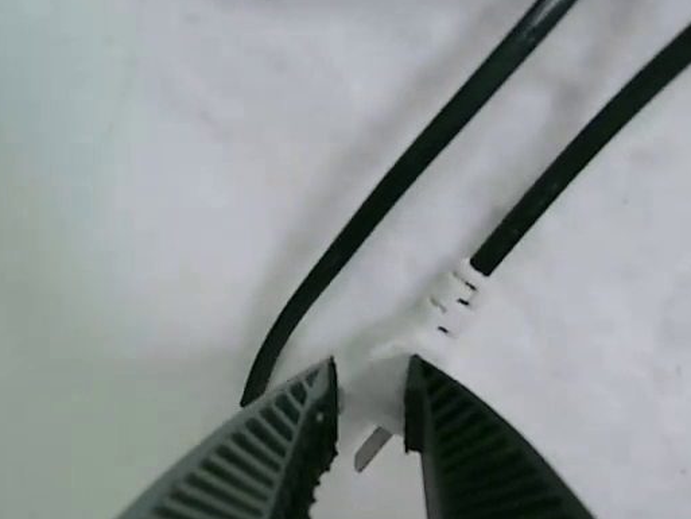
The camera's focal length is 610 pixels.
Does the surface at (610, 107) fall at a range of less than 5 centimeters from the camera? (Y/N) N
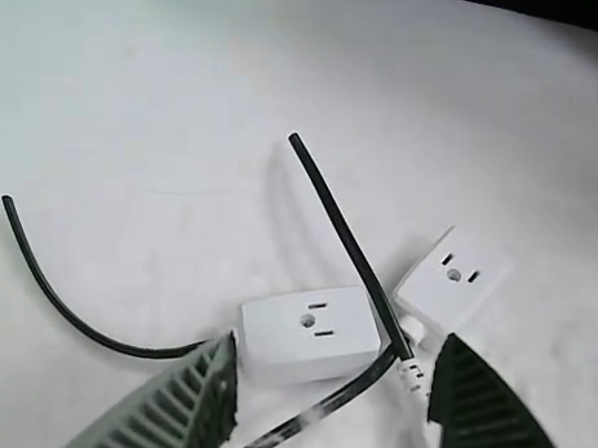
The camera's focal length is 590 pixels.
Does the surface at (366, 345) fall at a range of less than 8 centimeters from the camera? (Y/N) N
